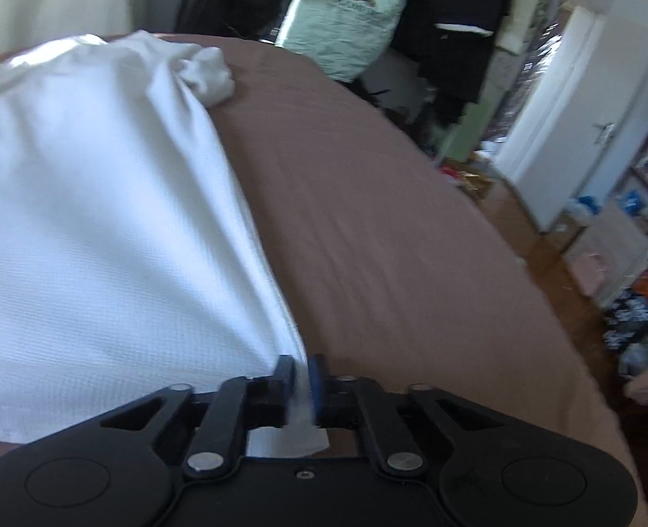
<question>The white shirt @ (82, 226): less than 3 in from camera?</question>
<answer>nope</answer>
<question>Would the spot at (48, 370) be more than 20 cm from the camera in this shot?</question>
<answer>nope</answer>
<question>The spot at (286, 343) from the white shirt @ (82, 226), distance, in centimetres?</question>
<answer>~14.3 cm</answer>
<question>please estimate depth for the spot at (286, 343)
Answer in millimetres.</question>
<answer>~133 mm</answer>
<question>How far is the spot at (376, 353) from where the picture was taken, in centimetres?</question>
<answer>~18.8 cm</answer>
